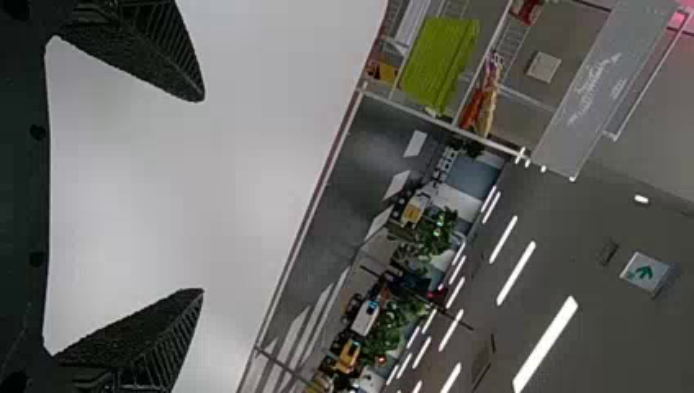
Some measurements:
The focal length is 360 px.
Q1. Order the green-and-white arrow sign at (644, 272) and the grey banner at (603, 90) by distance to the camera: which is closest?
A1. grey banner

